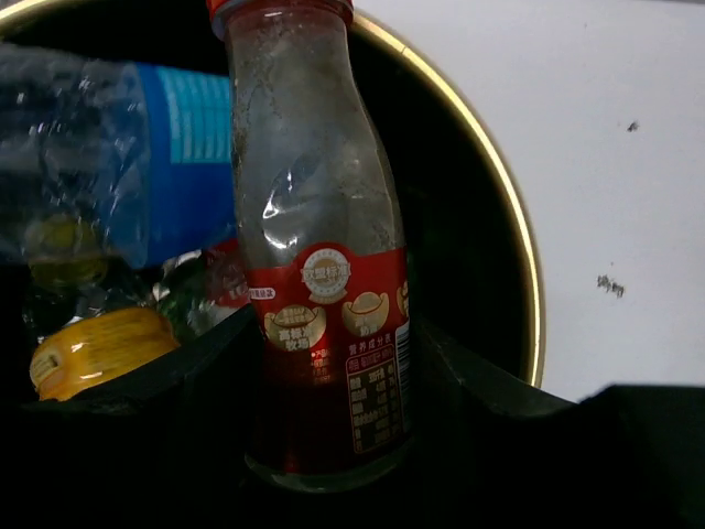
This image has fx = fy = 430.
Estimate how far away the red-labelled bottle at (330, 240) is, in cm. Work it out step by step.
Actual size ≈ 4.0 cm
Opposite edges: (241, 248), (403, 235)
Size in the image = sqrt((403 - 241)^2 + (248 - 235)^2) = 163 px
Distance from the camera = focal length * actual size / size in the image = 430 * 4.0 / 163 = 10.6 cm
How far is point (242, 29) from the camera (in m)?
0.106
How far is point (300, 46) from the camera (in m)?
0.106
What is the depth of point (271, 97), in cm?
10.3
